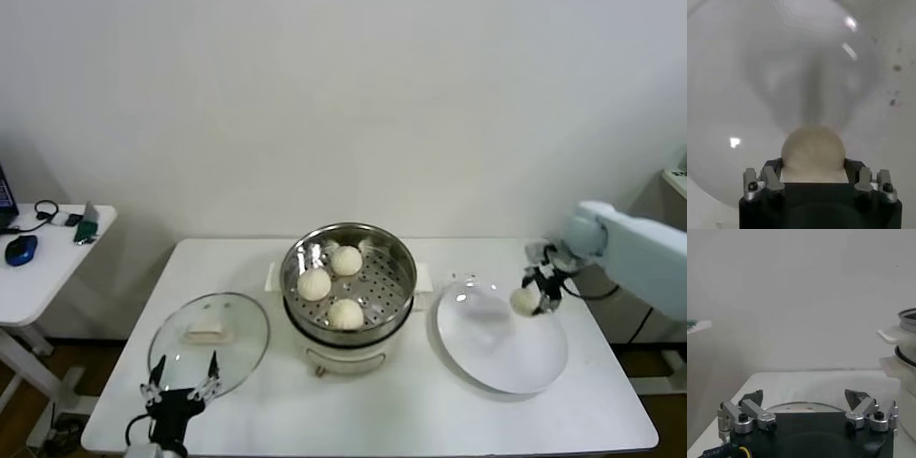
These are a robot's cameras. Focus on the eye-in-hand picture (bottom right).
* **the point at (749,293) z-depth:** 69 cm
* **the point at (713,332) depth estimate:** 74 cm
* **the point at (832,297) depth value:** 66 cm
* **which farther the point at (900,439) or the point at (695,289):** the point at (695,289)
